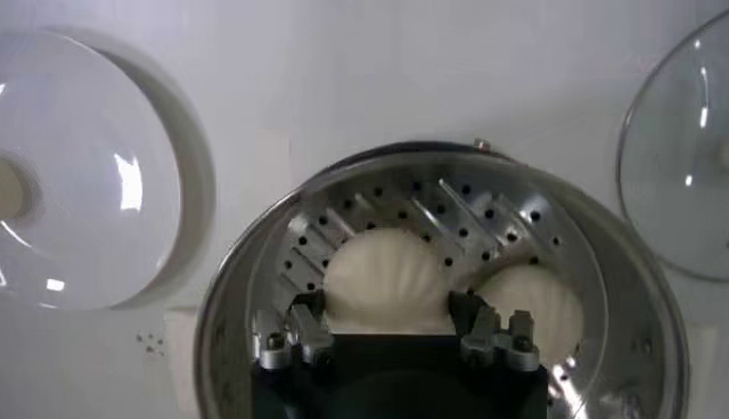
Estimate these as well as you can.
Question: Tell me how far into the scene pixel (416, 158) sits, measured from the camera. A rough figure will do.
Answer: Pixel (416, 158) sits about 20 centimetres away.

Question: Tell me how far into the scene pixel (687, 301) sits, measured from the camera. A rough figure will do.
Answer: Pixel (687, 301) sits about 43 centimetres away.

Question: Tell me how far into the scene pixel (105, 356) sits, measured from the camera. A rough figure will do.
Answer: Pixel (105, 356) sits about 50 centimetres away.

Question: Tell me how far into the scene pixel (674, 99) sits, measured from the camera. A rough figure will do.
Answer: Pixel (674, 99) sits about 39 centimetres away.

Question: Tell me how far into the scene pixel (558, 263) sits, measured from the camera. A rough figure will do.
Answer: Pixel (558, 263) sits about 28 centimetres away.

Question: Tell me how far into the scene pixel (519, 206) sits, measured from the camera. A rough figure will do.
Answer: Pixel (519, 206) sits about 27 centimetres away.

